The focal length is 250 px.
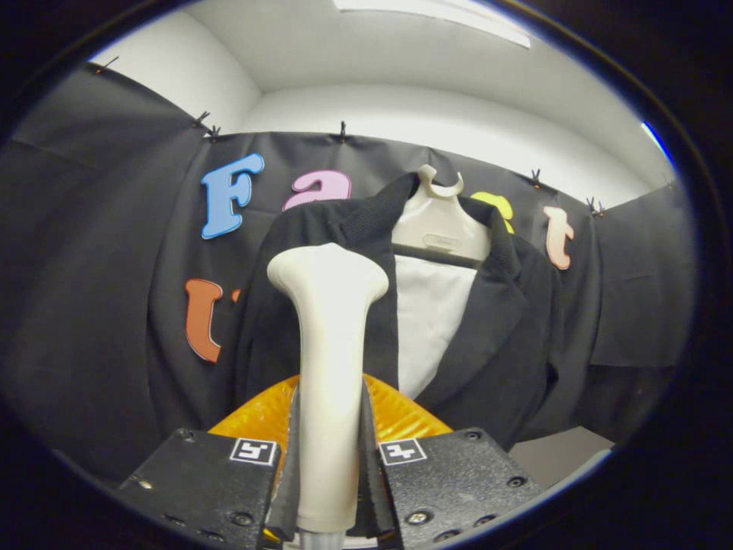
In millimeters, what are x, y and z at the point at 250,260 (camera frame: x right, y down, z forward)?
(-345, -53, 680)

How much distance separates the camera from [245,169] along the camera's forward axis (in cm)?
72.3

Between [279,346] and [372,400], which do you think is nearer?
[372,400]

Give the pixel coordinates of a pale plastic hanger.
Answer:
[440,221]

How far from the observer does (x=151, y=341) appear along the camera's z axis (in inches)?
22.14

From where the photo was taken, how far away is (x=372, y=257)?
238mm

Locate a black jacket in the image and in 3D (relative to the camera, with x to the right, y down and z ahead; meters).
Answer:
(511, 336), at (0.162, 0.075, 0.227)

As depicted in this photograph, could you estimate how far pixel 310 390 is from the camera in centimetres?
10.5

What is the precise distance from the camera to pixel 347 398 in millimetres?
104

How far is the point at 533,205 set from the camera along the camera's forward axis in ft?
2.520

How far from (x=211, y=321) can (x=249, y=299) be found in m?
0.564

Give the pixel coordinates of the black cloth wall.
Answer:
[91, 305]

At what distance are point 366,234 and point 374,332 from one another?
0.359 ft

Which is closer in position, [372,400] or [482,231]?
[372,400]

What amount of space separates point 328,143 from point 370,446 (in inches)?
38.77

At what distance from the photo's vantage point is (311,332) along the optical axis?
123mm

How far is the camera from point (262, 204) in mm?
719

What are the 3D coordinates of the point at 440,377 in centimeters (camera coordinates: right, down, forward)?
(7.1, 10.7, 20.2)

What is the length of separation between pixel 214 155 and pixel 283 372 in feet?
3.322

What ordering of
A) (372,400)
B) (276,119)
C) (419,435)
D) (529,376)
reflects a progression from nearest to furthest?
(419,435) < (372,400) < (529,376) < (276,119)

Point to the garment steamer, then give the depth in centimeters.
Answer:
(327,367), 11.2 centimeters

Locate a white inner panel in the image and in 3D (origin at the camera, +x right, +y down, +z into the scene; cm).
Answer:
(431, 320), at (6.5, 5.1, 23.6)

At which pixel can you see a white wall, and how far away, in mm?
[418,107], 973 mm
